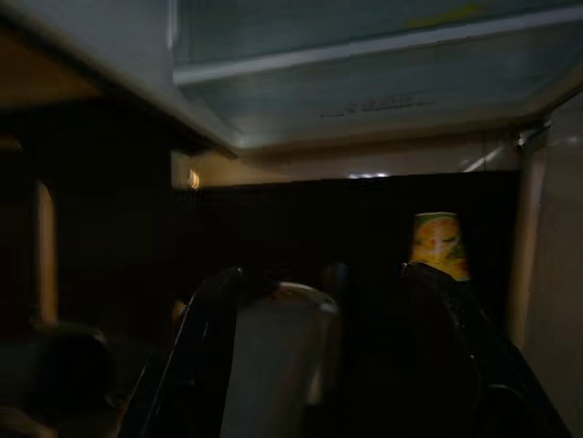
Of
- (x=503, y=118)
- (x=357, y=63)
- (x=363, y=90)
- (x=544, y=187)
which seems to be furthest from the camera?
(x=503, y=118)

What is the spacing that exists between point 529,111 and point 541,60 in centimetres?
12.8

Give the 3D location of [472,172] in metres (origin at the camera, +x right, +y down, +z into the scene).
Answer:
(0.284, -0.065, 0.580)

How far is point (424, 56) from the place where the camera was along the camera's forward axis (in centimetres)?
36.4

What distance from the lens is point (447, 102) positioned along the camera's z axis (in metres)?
0.510

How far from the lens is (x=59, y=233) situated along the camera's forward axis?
0.773m

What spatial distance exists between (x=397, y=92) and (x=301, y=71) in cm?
14.3

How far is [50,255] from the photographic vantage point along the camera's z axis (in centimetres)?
77.7

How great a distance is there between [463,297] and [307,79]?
0.373 meters

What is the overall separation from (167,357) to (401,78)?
424 mm

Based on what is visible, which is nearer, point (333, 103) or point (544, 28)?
point (544, 28)

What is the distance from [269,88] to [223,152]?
222 mm

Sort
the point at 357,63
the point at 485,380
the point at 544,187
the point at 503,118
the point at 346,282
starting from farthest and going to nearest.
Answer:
the point at 346,282, the point at 503,118, the point at 357,63, the point at 544,187, the point at 485,380

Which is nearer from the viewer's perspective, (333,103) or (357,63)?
(357,63)

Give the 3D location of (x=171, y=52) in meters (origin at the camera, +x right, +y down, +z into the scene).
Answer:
(-0.134, -0.180, 0.410)

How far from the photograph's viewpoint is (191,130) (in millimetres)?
486

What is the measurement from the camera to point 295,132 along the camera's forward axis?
57.8 cm

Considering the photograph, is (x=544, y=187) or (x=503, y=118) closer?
(x=544, y=187)

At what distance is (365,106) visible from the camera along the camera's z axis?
49.9 centimetres

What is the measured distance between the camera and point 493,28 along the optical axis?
32.4 cm

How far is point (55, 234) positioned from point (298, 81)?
25.69 inches

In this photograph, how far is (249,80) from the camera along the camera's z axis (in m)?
0.405

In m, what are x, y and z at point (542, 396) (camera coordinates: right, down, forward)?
(0.043, 0.031, 0.063)
